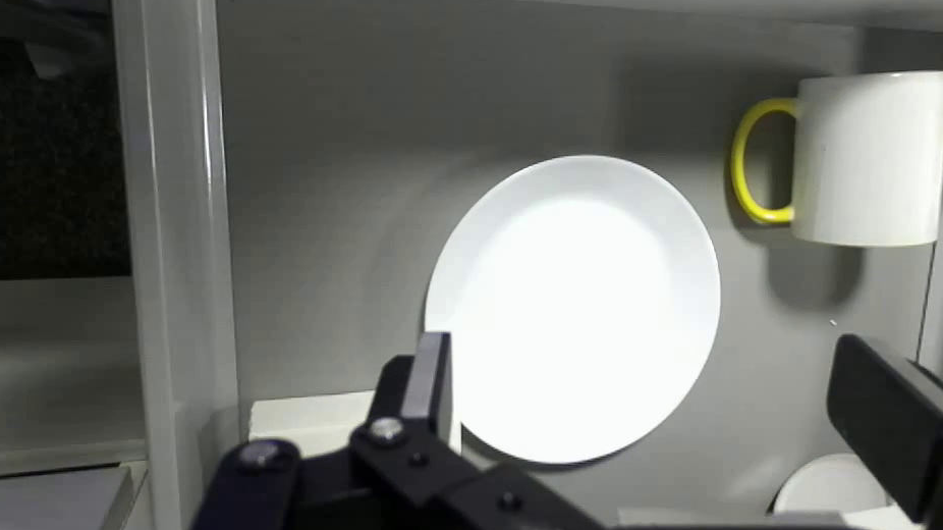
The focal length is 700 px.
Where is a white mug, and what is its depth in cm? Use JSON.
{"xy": [871, 116], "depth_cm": 38.9}
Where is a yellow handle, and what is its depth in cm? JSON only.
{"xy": [784, 103], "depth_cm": 42.6}
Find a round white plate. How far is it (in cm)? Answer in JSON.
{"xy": [572, 300], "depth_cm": 43.1}
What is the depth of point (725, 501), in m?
0.50
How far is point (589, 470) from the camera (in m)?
0.46
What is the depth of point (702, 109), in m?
0.43
